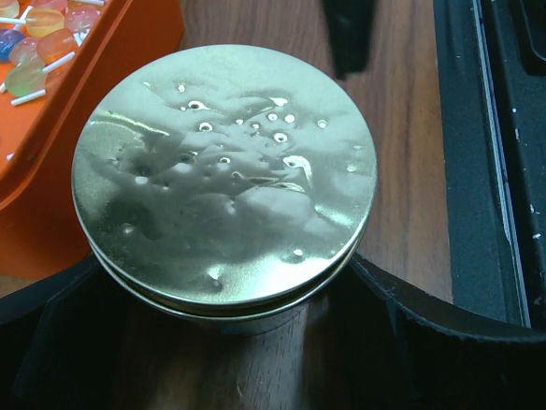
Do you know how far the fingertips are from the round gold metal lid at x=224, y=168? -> 6 centimeters
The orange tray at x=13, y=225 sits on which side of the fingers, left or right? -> Left
